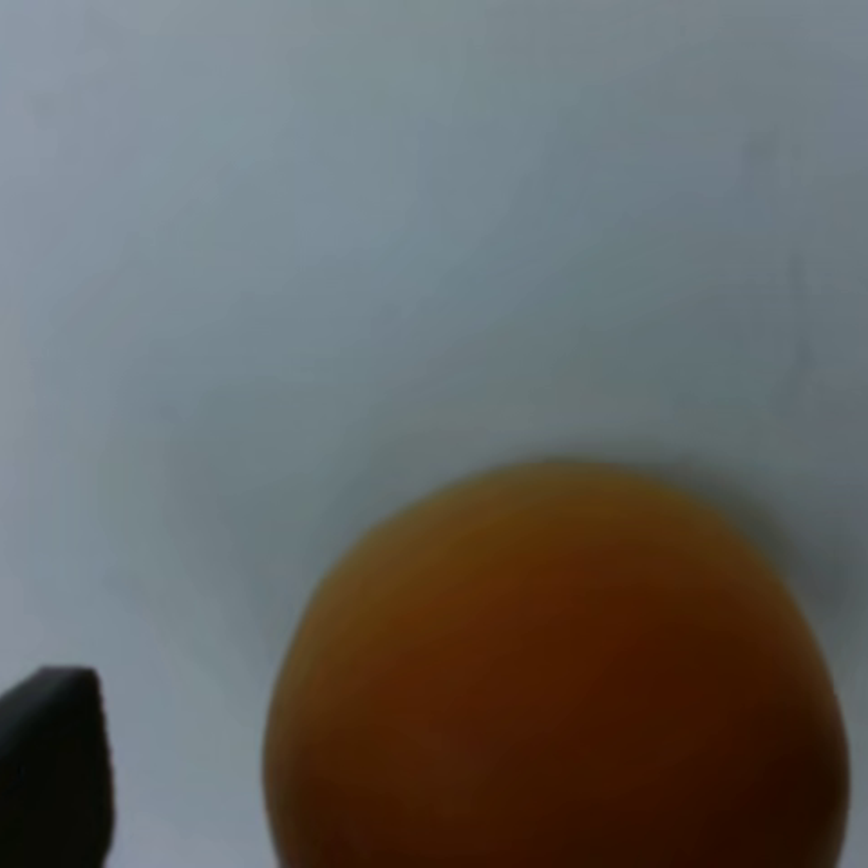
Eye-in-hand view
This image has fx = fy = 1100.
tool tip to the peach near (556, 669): 0.7 cm
